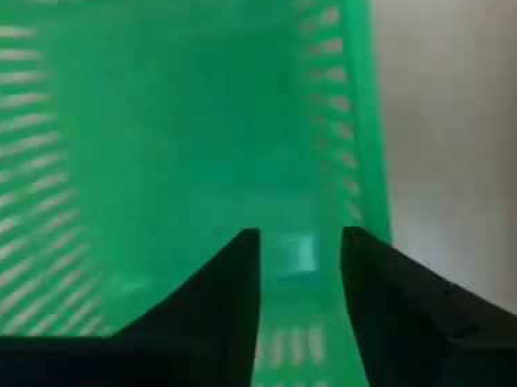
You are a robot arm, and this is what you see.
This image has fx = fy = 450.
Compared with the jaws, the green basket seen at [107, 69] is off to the left.
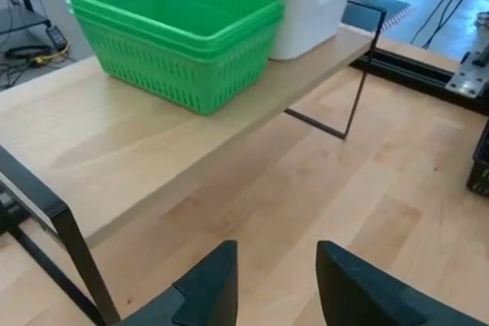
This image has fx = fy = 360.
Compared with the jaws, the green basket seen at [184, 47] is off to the left.
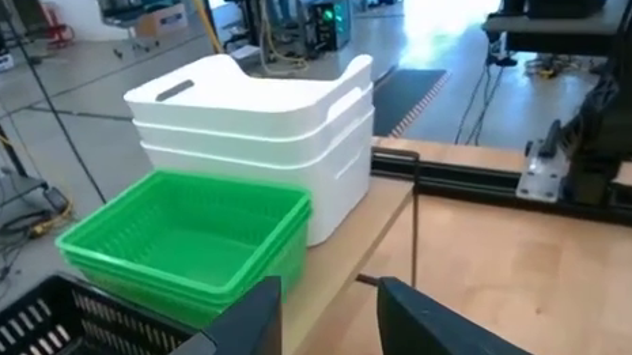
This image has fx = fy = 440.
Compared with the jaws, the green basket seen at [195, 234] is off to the left.
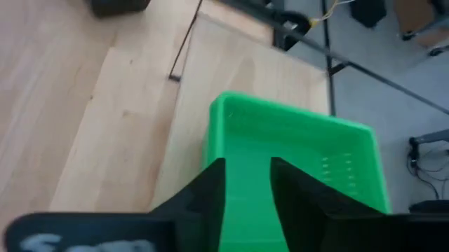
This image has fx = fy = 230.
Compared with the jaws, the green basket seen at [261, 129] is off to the right.
